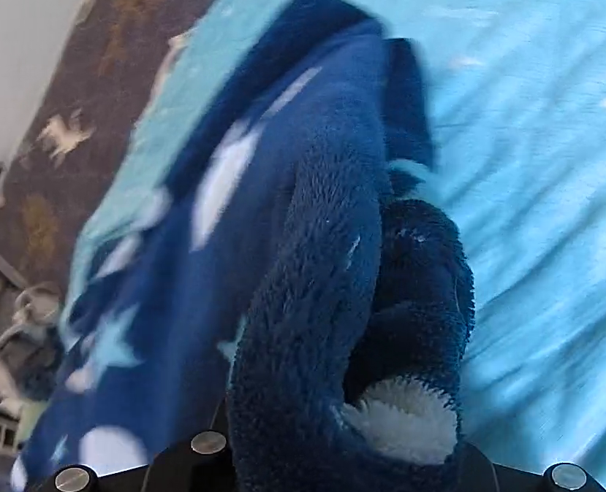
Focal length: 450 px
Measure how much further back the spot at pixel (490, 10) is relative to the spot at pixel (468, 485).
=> 15.6 cm
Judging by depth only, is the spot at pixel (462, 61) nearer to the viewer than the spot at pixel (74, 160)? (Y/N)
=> Y
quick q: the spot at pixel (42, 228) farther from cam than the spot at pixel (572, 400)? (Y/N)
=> Y
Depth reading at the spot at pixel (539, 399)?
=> 12.0 cm
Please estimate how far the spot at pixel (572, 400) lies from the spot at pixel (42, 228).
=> 151.6 cm
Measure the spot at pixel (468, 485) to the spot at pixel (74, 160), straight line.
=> 131.3 cm
